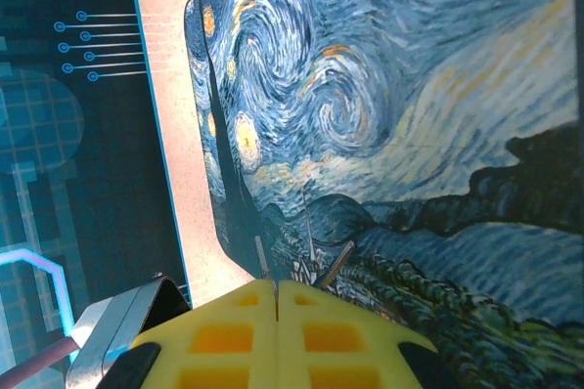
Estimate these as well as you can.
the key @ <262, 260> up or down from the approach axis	down
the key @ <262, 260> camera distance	15.9 centimetres
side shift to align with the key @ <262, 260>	left by 0.6 centimetres
